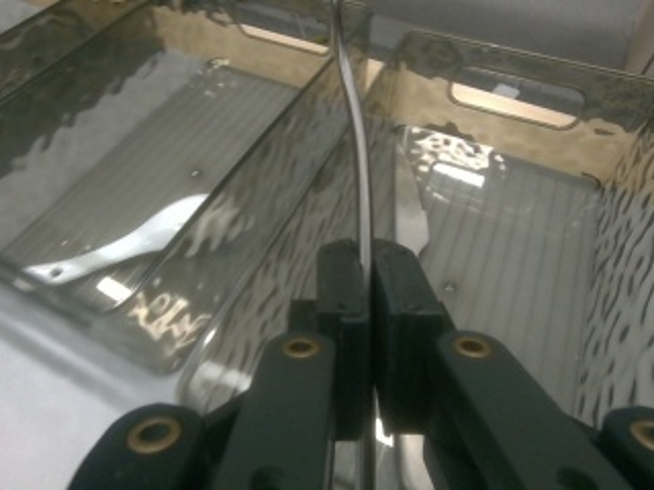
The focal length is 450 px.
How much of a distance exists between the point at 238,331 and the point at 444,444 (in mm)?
121

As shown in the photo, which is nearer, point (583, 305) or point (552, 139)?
point (583, 305)

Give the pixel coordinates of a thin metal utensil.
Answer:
[358,162]

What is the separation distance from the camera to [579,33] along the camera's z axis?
158.3 centimetres

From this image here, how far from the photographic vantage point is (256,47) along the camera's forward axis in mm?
367

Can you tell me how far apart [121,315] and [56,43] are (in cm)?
24.5

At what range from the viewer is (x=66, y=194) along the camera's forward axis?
11.91 inches

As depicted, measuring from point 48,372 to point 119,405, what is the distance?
1.82 inches

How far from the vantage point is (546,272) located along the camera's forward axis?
266 mm

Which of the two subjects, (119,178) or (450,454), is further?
(119,178)

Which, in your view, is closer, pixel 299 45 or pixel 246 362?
pixel 246 362

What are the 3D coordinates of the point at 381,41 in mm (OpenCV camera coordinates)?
(38, -142, 311)

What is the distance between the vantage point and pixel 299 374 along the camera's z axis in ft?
0.21

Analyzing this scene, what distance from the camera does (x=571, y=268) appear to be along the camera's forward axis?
26.8cm

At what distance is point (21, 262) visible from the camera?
0.891ft

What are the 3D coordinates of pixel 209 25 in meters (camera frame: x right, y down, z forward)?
(-0.098, -0.183, 0.367)

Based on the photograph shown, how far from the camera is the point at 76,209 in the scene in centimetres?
29.5

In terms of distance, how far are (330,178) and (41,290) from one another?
0.455 ft
